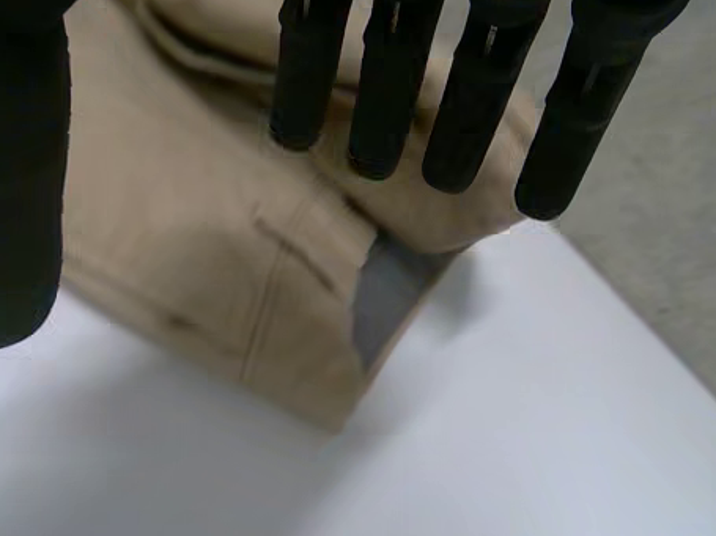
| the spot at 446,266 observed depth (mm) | 362 |
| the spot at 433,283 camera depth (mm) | 341 |
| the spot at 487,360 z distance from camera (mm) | 320 |
